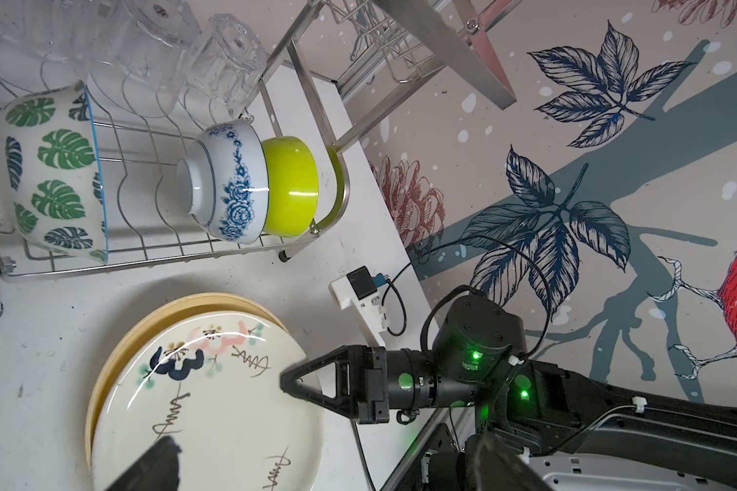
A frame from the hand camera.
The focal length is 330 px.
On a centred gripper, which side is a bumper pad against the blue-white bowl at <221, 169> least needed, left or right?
right

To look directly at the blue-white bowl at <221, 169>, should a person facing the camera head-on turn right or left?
right

